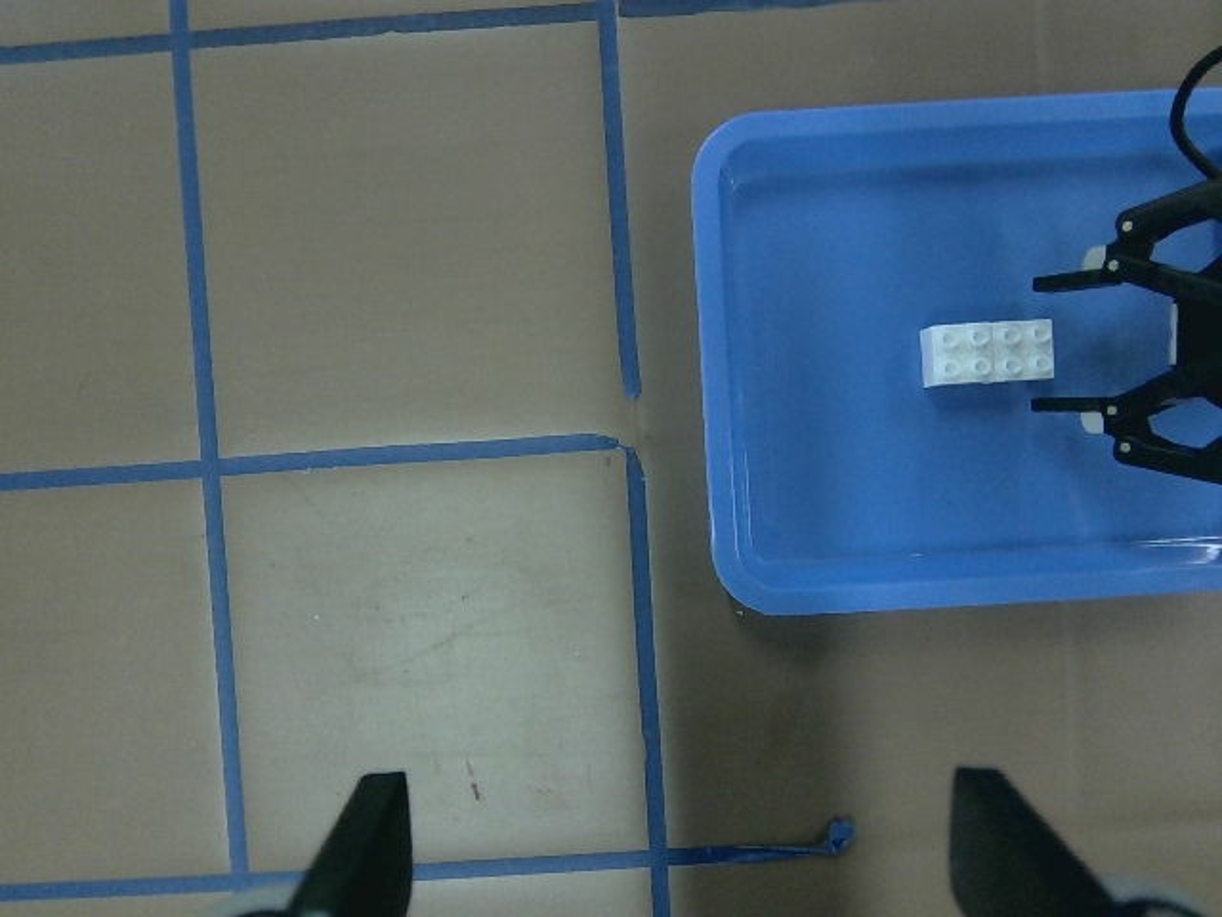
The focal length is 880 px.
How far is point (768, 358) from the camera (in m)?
0.496
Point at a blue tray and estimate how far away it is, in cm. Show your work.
Pixel: (854, 228)
Opposite edges: (942, 104), (971, 602)
Span in pixels = √((971 − 942)² + (602 − 104)²) = 499 px
Actual span ≈ 26.4 cm
Depth = focal length × actual span ÷ span in pixels = 880 × 26.4 ÷ 499 = 46.6 cm
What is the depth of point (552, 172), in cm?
50.2
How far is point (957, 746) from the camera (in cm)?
50.4
